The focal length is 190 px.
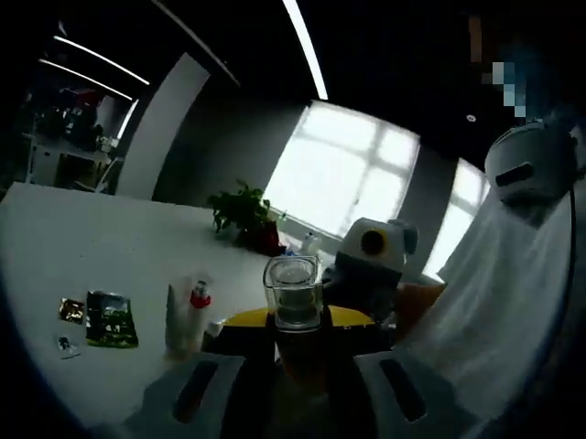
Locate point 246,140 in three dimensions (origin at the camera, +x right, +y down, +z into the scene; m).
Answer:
(-0.781, -1.229, 2.765)

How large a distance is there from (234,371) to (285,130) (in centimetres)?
295.7

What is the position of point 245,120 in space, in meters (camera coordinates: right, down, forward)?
(-0.834, -1.616, 2.784)

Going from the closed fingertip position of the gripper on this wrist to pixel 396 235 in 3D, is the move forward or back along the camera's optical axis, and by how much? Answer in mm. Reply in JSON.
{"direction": "forward", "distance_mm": 55}

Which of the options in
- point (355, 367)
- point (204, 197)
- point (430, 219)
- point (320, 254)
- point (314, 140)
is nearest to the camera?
point (355, 367)

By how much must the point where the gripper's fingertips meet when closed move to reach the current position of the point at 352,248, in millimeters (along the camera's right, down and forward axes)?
(61, -20, 77)

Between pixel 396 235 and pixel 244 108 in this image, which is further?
pixel 244 108

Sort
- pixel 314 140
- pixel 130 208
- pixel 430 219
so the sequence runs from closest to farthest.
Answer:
pixel 130 208, pixel 430 219, pixel 314 140

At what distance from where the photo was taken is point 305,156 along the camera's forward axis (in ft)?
8.607

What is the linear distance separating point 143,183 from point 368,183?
129.15 inches

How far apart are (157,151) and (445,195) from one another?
419.6 cm

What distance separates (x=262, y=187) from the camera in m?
2.701

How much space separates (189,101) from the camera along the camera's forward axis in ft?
7.588

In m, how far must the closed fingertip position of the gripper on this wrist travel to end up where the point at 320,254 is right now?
1.739

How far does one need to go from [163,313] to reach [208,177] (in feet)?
9.572

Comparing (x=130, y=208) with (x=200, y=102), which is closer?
(x=130, y=208)

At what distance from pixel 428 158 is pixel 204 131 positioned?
11.918 ft

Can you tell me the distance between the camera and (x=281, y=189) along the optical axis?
269.7 centimetres

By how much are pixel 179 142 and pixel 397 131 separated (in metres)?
3.750

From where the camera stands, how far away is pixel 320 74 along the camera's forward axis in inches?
68.14

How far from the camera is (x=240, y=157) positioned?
9.103 ft

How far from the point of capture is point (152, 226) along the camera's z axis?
727 mm

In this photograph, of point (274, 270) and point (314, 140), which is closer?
point (274, 270)

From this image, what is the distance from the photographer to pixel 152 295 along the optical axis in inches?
14.26

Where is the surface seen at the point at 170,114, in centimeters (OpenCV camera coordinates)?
(-189.7, -157.5, 213.7)

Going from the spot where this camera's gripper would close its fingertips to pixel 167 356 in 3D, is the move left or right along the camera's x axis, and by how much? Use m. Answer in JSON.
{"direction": "left", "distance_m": 0.242}

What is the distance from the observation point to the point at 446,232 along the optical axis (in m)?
2.039
